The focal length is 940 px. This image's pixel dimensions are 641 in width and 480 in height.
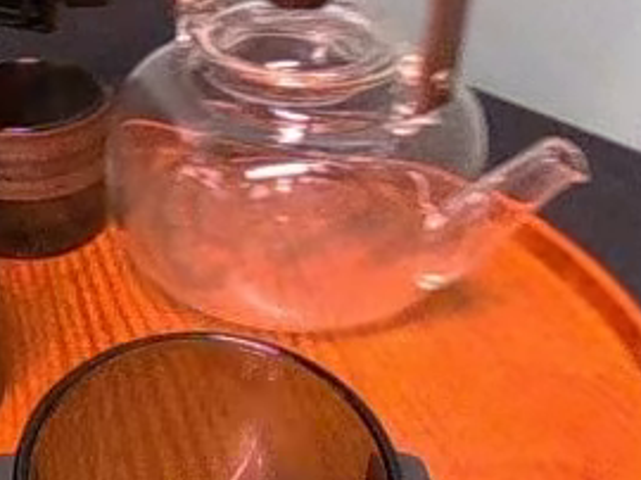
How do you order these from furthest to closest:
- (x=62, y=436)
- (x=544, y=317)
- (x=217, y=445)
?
(x=544, y=317) → (x=217, y=445) → (x=62, y=436)

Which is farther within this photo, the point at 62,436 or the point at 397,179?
the point at 397,179

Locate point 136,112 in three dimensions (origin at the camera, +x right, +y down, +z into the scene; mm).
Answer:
(-68, -47, 341)

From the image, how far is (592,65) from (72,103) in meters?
0.276

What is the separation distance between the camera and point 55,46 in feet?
1.853

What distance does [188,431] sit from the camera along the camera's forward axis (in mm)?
195

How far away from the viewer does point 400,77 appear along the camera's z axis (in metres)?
0.316

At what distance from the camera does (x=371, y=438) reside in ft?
0.589

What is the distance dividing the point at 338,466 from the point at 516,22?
0.395m

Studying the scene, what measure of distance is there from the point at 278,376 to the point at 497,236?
6.11 inches

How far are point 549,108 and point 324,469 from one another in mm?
387

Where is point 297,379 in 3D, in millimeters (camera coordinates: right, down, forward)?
(-5, 27, 189)

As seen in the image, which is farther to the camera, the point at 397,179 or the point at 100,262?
the point at 100,262

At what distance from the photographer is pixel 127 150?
34.0cm

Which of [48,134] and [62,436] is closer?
[62,436]

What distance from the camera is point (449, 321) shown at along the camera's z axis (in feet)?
1.182

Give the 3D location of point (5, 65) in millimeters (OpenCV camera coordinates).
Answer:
(-136, -76, 389)

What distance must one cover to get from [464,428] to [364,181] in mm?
86

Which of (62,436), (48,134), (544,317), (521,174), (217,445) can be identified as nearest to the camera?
(62,436)

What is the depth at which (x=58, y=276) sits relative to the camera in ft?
1.189

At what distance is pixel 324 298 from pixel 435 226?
0.045 metres

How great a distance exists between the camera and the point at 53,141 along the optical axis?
34.3 cm

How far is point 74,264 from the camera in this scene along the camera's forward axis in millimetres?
369
